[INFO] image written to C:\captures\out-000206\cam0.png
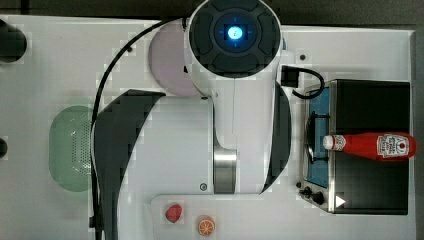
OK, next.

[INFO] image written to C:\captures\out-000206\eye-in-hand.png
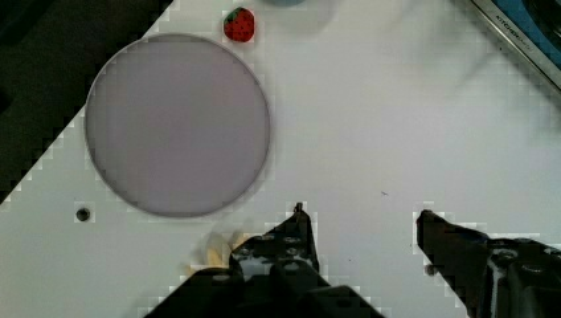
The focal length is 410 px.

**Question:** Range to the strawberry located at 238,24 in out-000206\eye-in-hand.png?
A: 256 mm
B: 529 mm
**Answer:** B

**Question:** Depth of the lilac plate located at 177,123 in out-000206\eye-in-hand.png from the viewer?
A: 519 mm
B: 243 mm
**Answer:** A

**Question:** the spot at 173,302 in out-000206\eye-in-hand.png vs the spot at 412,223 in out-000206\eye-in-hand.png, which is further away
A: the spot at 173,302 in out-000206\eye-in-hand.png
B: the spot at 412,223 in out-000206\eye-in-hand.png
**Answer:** B

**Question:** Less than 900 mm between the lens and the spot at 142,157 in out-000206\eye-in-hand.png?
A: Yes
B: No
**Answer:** A

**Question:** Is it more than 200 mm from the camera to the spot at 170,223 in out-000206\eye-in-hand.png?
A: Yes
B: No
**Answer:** A

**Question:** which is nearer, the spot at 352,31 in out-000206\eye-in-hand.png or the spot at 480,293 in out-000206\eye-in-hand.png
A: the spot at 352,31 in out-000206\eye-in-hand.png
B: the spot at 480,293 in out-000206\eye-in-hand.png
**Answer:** B

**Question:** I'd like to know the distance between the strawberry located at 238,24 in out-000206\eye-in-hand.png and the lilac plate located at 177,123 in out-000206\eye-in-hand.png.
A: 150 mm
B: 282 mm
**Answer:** A

